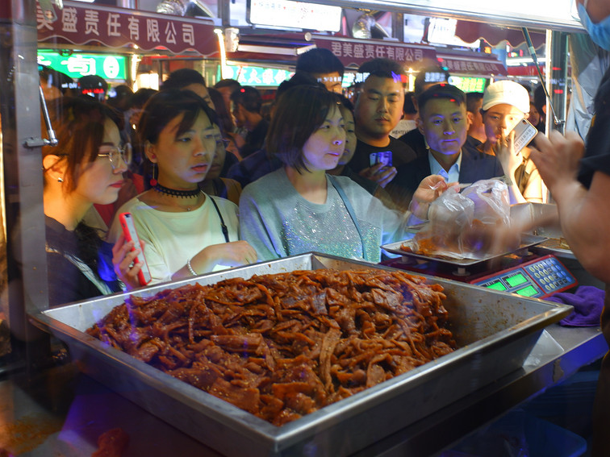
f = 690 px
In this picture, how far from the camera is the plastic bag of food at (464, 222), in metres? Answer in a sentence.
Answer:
The camera is 1.60 m from the plastic bag of food at (464, 222).
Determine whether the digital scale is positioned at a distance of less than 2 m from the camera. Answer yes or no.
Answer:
yes
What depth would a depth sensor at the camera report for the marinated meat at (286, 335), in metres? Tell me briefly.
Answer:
Roughly 1.21 m.
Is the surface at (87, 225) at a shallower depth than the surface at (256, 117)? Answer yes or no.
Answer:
yes
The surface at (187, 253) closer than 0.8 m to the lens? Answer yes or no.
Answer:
no
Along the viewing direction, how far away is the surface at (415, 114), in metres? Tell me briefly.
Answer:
Maybe 2.04 m.
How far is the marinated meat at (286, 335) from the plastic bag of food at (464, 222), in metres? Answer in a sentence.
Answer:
My estimate is 0.57 m.
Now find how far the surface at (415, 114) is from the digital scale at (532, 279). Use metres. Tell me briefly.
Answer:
Just about 0.63 m.
